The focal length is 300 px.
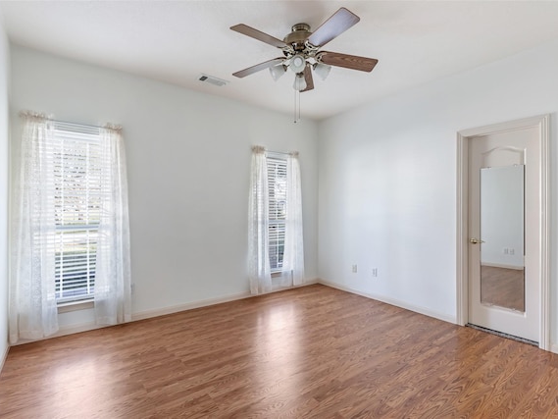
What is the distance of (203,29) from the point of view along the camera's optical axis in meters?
2.65

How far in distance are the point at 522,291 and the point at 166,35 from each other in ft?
14.3

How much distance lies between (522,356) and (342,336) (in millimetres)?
1593

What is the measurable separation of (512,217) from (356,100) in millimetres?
2473

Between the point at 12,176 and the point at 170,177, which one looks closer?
the point at 12,176

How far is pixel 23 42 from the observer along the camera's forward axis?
2845 millimetres

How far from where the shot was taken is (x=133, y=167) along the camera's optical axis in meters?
3.56

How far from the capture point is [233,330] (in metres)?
3.34

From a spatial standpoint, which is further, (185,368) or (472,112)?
(472,112)

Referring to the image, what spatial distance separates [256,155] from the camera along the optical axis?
460 cm

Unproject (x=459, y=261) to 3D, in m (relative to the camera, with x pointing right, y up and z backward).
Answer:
(2.10, -0.60, -3.55)

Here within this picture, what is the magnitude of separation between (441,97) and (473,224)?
1575mm

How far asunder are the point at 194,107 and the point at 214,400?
135 inches

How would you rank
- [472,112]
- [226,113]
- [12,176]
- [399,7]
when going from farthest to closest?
[226,113]
[472,112]
[12,176]
[399,7]

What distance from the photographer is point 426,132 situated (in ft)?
12.8

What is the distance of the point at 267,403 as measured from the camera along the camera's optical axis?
207cm

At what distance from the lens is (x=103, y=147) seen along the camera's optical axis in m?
3.32

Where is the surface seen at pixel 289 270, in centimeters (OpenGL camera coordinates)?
(17, -101, -501)

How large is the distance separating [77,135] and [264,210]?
8.39ft

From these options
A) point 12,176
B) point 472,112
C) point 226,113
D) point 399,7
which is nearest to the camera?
point 399,7

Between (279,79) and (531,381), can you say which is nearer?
(531,381)

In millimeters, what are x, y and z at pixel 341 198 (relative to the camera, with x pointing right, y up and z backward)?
(1046, 181, -5064)

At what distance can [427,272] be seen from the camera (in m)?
3.91
